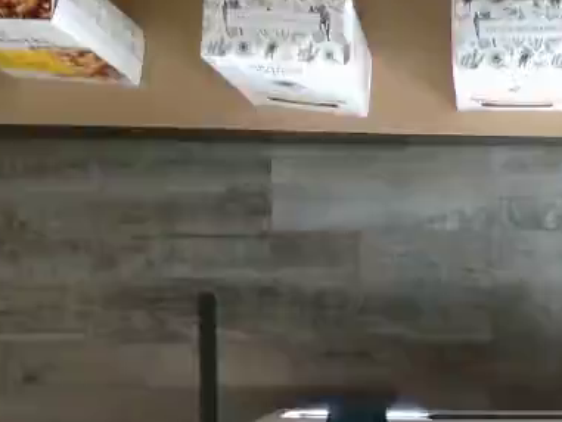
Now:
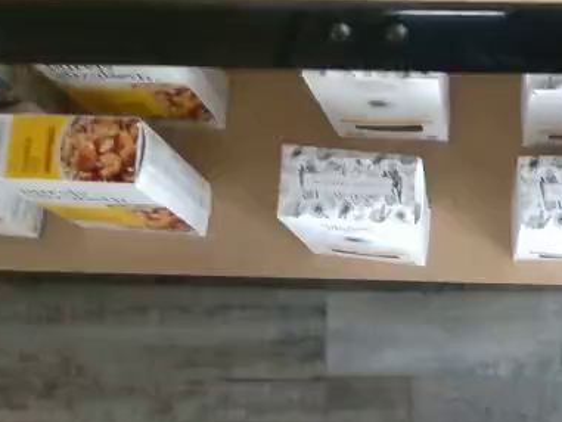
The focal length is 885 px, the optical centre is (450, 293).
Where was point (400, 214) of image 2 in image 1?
[329, 53]
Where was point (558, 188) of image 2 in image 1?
[492, 24]
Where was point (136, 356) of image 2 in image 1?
[78, 211]
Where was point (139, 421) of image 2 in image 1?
[85, 276]
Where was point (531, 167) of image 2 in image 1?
[465, 2]
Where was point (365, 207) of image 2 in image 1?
[291, 45]
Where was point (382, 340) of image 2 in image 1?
[328, 195]
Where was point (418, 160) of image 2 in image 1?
out of view
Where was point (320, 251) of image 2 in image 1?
[260, 102]
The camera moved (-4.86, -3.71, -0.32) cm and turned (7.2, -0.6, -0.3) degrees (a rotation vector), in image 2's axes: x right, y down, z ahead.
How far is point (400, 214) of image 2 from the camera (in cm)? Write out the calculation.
Same point in image 1: (329, 53)
Lens distortion: small
Without the rotation = (329, 53) rotated by (-7.2, 0.6, 0.3) degrees = (342, 169)
Disparity in x = 342 - 400 = -58 px
Pixels from centre = 342 - 450 = -108 px
Depth = (focal length · move right - pixels from centre · move ahead) / disparity = (885 · (-4.86) - (-108) · (-0.32)) / (-58) = (-4301.1 - 34.56) / (-58) = -4335.66 / (-58) = 74.8 cm
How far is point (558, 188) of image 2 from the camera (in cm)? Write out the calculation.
Same point in image 1: (492, 24)
Lens distortion: small
Without the rotation = (492, 24) rotated by (-7.2, 0.6, 0.3) degrees = (501, 142)
Disparity in x = 501 - 558 = -57 px
Pixels from centre = 501 - 450 = 51 px
Depth = (focal length · move right - pixels from centre · move ahead) / disparity = (885 · (-4.86) - 51 · (-0.32)) / (-57) = (-4301.1 - (-16.32)) / (-57) = -4284.78 / (-57) = 75.2 cm
